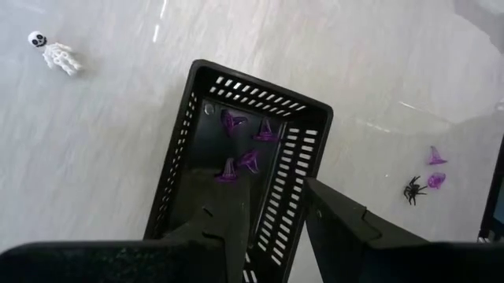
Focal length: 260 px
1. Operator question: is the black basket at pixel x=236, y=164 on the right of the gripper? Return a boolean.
false
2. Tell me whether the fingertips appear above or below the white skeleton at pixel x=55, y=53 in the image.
below
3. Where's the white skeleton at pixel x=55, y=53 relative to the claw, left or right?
left
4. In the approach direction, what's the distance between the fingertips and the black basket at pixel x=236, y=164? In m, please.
0.114 metres
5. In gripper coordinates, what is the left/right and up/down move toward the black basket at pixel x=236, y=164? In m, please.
left 0.027 metres and down 0.041 metres
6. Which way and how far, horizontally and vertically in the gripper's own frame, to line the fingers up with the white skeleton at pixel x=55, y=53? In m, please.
left 0.151 metres and up 0.054 metres
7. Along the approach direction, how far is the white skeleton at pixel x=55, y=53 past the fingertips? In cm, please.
9.2 centimetres
